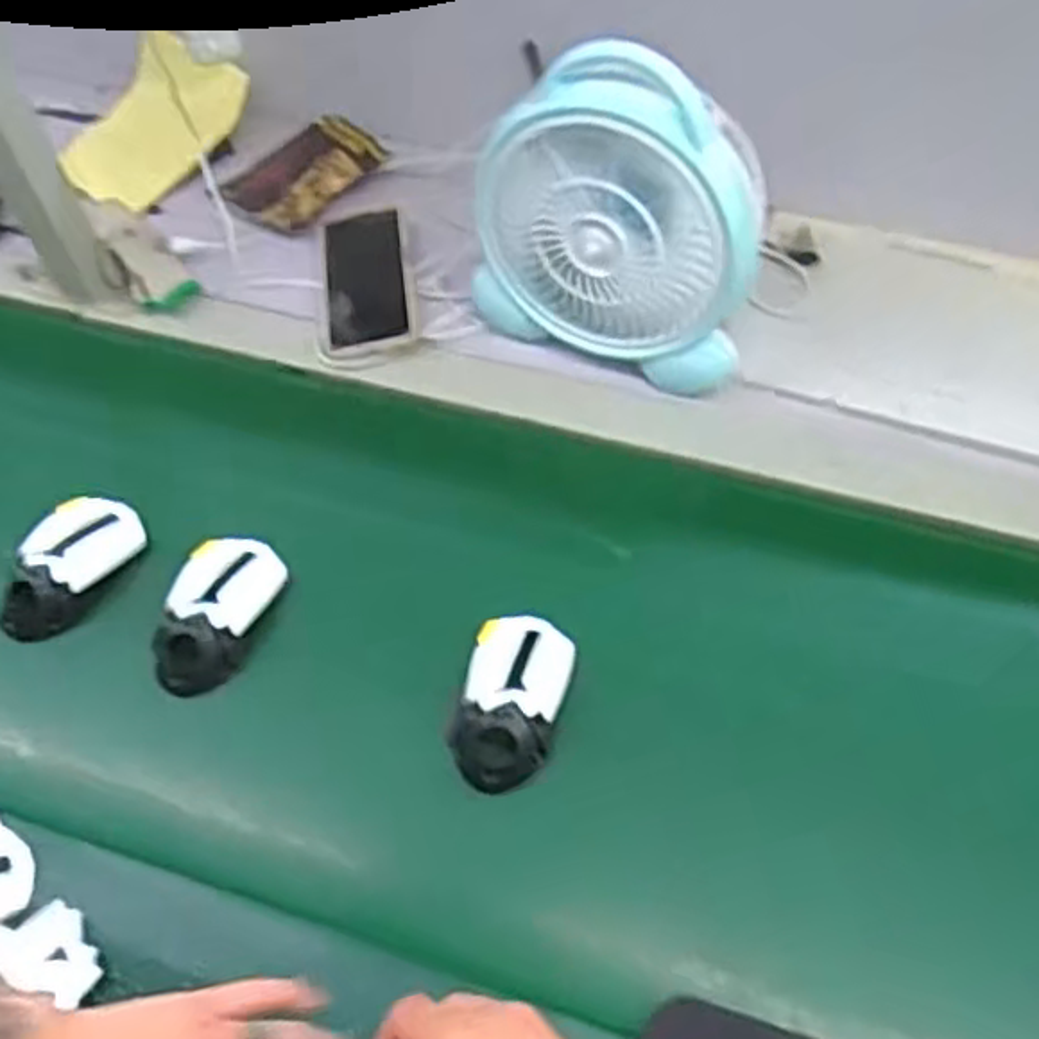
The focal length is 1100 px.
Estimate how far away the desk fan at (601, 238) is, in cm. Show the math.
Edges: (652, 49), (652, 385)
Actual span ≈ 25.3 cm
Span in the image = 385 - 49 = 336 px
Distance from the camera = focal length * actual span / span in the image = 1100 * 25.3 / 336 = 82.8 cm
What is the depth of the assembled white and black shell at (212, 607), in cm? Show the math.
Edges: (255, 538), (167, 692)
Actual span ≈ 12.7 cm
Span in the image = sqrt((255 - 167)^2 + (692 - 538)^2) = 177 px
Distance from the camera = focal length * actual span / span in the image = 1100 * 12.7 / 177 = 78.9 cm
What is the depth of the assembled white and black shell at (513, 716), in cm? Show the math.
Edges: (535, 616), (485, 794)
Actual span ≈ 12.4 cm
Span in the image = sqrt((535 - 485)^2 + (794 - 616)^2) = 185 px
Distance from the camera = focal length * actual span / span in the image = 1100 * 12.4 / 185 = 73.7 cm
